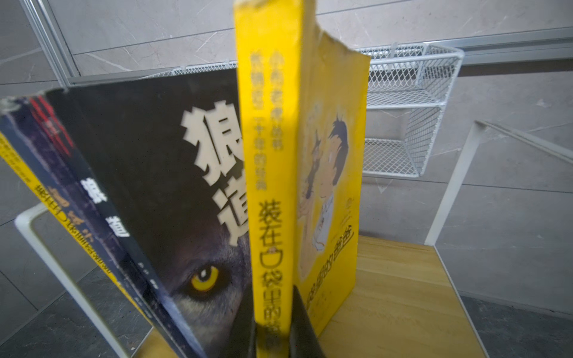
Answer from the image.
the top board at x=403, y=294 camera range:
20.9 cm
more distant: the point at x=180, y=299 or the point at x=503, y=32:
the point at x=503, y=32
the point at x=160, y=196 depth value:
10.4 cm
distance camera to the point at x=185, y=318:
11.3 cm
the point at x=364, y=36 behind the point at x=127, y=217 (depth):
21.1 cm
camera range to the point at x=356, y=224:
17.3 cm
Euclidean distance the point at x=503, y=32 to the point at x=127, y=217:
43.7 cm
